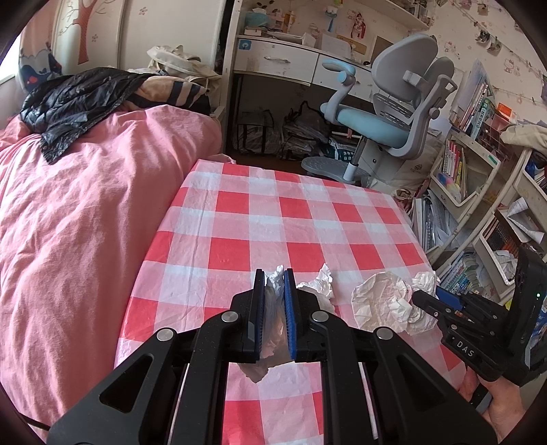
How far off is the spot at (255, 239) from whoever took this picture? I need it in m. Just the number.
0.315
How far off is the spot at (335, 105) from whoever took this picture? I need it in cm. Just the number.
68.1
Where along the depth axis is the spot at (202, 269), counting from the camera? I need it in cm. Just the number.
25.8
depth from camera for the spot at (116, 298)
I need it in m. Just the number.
0.187
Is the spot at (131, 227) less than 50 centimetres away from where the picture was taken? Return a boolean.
True
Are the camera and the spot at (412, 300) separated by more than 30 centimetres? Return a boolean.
False
